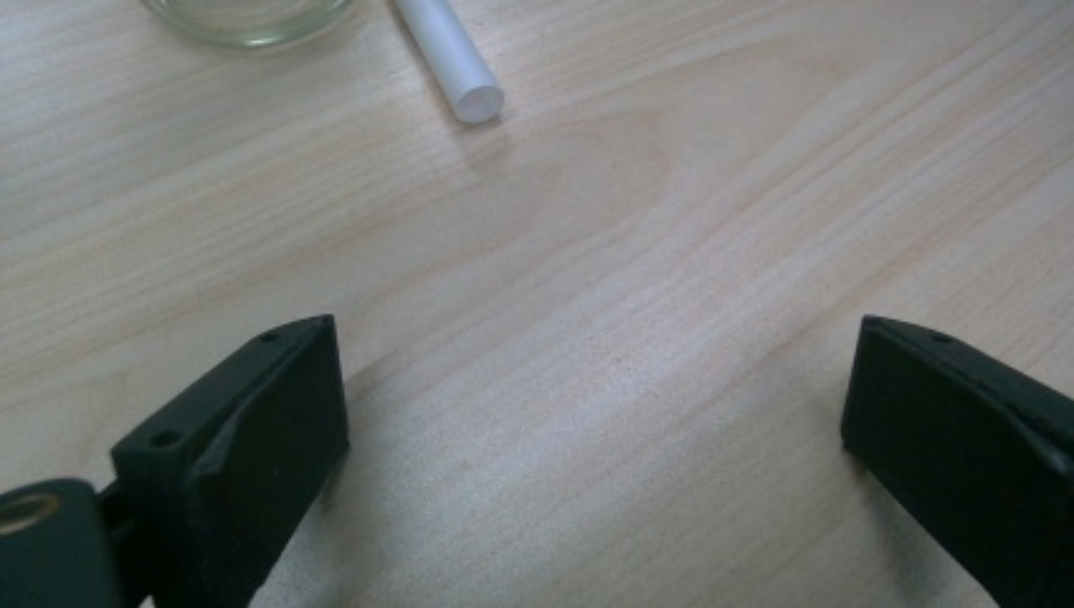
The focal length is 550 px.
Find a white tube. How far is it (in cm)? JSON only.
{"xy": [472, 89], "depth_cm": 12.8}
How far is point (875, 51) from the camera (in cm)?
14.5
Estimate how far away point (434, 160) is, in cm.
12.7
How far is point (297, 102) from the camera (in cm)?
13.6
